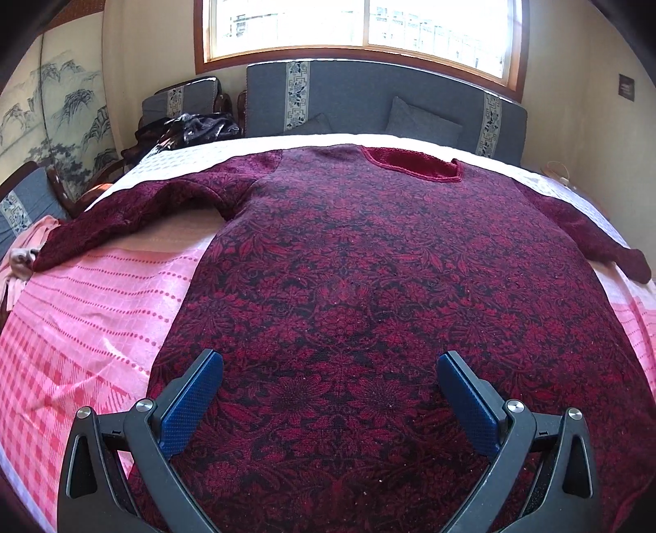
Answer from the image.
Is pixel (x=376, y=379) less than 30 centimetres away from where the picture was taken? Answer yes or no. Yes
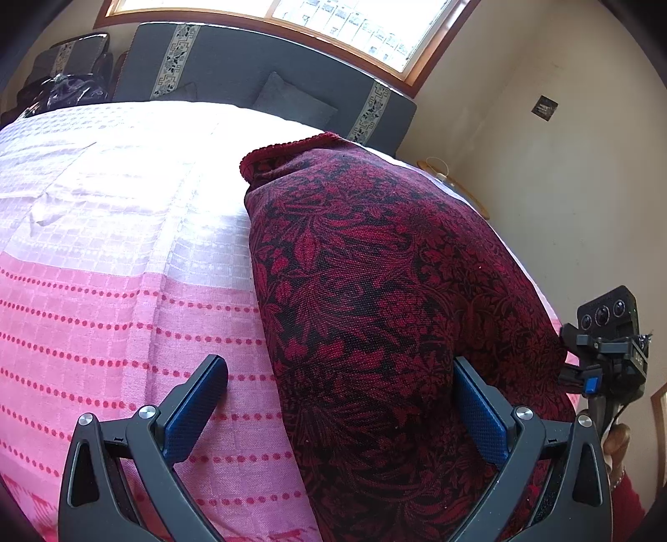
Is pixel (x=219, y=476) less than 20 centimetres away from where the picture was taken? Answer yes or no. Yes
